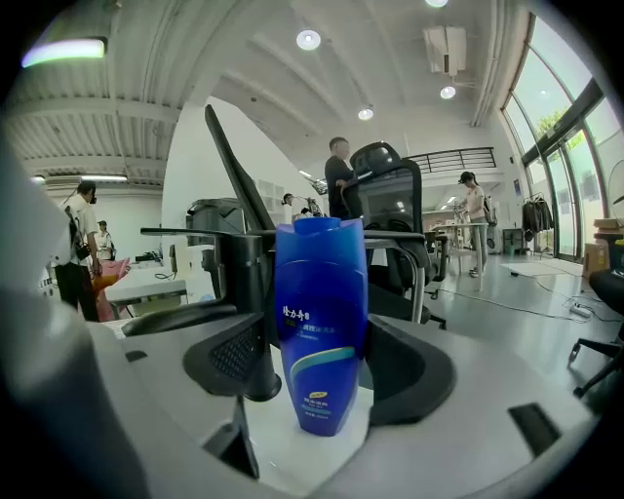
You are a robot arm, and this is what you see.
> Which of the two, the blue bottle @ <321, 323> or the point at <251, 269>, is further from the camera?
point at <251, 269>
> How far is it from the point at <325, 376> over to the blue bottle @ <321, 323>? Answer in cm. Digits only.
3.6
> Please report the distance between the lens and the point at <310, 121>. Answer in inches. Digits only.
210.6
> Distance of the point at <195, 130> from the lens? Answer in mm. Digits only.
1213
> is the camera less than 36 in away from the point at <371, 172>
Yes.
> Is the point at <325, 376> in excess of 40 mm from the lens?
Yes.
